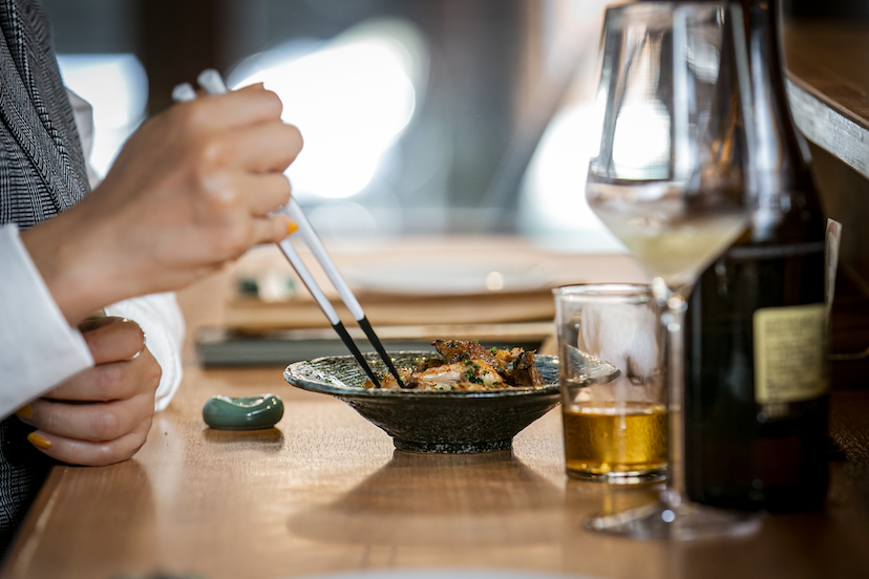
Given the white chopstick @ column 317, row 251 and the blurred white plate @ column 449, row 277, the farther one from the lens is the blurred white plate.
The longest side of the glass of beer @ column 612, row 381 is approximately 4.1 in.
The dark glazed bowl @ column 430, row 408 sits 29.5 in from the camera.
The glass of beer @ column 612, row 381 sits 28.4 in from the camera.
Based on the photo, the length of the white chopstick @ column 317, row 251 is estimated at 7.6 in.
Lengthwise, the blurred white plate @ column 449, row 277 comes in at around 9.3 in.
